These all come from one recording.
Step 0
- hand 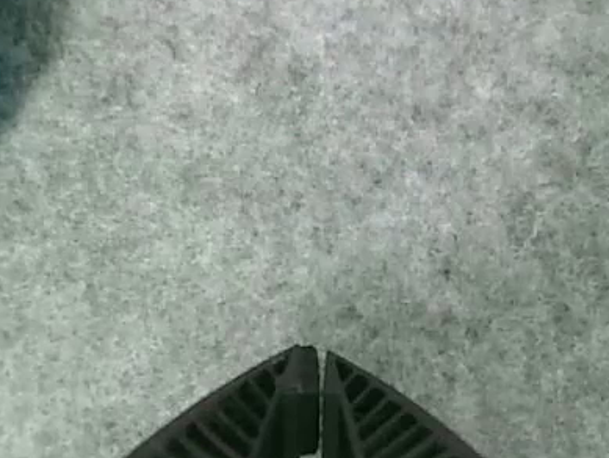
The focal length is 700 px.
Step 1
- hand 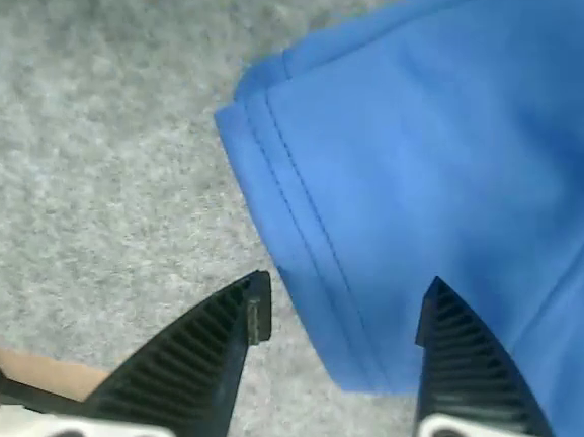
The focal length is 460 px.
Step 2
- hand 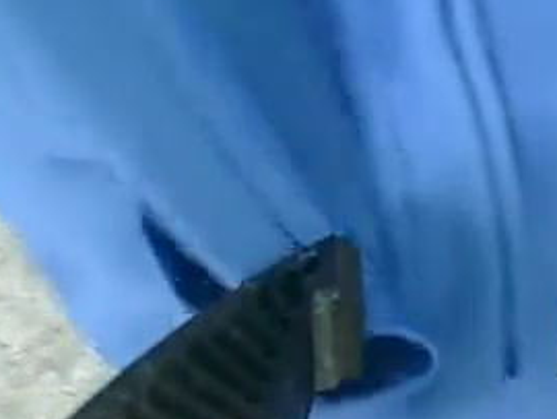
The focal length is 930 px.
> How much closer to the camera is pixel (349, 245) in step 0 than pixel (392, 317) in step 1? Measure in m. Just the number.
0.022
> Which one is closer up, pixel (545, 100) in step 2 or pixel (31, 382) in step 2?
pixel (545, 100) in step 2
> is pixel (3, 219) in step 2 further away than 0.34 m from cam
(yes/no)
No
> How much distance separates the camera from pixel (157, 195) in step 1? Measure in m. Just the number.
0.142
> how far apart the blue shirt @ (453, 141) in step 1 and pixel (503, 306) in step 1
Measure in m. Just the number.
0.058
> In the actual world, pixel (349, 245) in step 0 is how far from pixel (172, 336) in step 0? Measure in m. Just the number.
0.039
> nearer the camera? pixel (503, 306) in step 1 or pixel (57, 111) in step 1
pixel (57, 111) in step 1
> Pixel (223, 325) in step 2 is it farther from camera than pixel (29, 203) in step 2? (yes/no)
No
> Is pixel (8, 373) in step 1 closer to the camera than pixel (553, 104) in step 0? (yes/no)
No
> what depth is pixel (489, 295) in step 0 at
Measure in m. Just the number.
0.137
